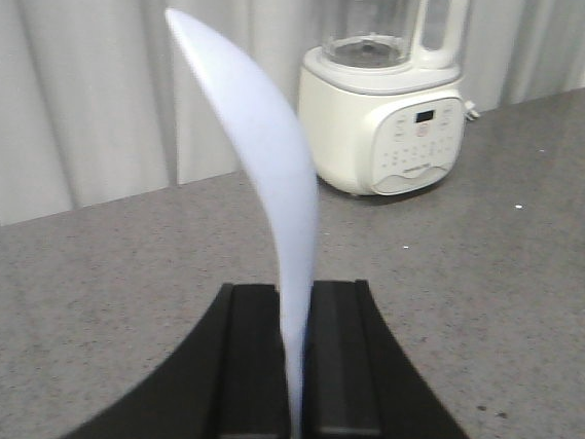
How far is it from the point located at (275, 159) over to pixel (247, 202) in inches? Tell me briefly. About 24.7 inches, straight-line.
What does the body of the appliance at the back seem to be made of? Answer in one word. Plastic
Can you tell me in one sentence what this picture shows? A smooth, curved white object is held between black gripper jaws above a speckled grey countertop, with a cream-coloured appliance near the pale wall behind.
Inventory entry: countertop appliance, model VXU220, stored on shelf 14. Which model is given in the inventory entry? Model VXU220
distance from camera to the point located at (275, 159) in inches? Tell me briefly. About 3.8 inches.
